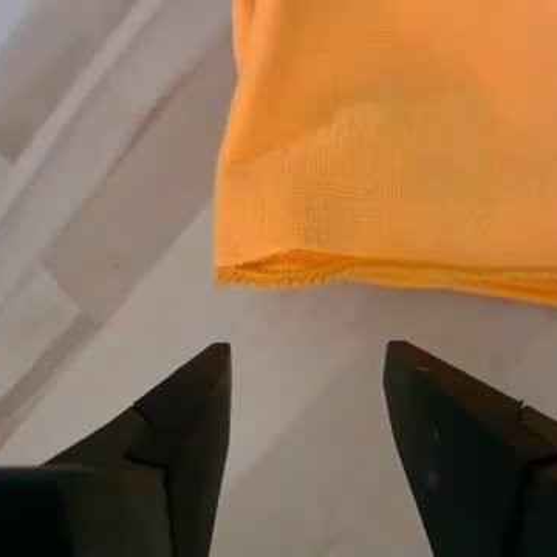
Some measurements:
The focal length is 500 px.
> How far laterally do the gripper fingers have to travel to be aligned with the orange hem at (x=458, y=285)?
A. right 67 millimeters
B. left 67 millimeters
A
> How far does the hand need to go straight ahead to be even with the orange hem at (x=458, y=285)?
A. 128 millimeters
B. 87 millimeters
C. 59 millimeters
B
